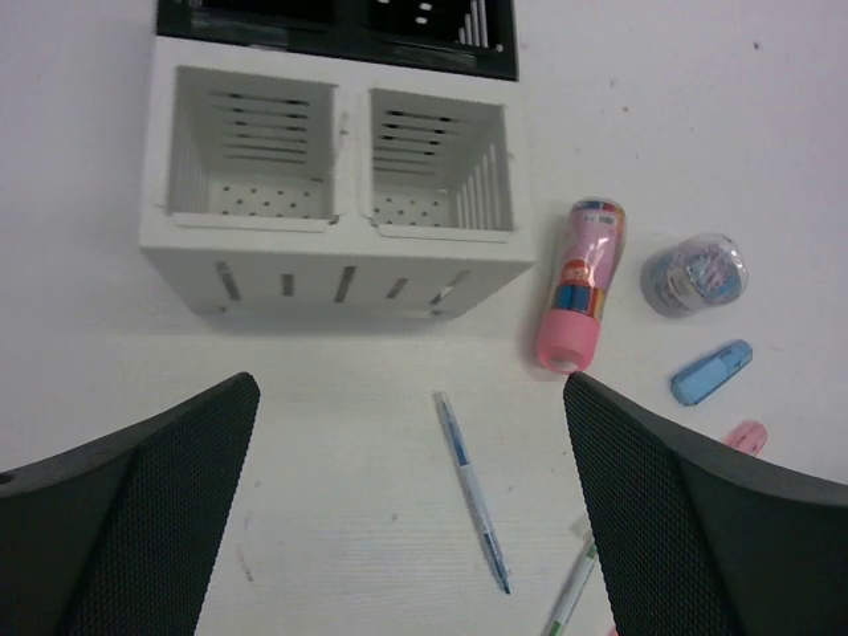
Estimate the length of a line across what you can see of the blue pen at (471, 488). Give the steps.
Real span: about 14.5 cm
Edges: (439, 392), (506, 593)
Span in the image = sqrt((506 - 439)^2 + (593 - 392)^2) = 212 px
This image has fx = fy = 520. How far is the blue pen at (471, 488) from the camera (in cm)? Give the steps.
Depth = focal length * real span / span in the image = 520 * 14.5 / 212 = 35.6 cm
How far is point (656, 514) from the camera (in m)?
0.092
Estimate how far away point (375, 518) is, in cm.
34.3
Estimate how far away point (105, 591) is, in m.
0.081
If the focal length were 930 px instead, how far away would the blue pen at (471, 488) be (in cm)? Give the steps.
Depth = focal length * real span / span in the image = 930 * 14.5 / 212 = 63.6 cm
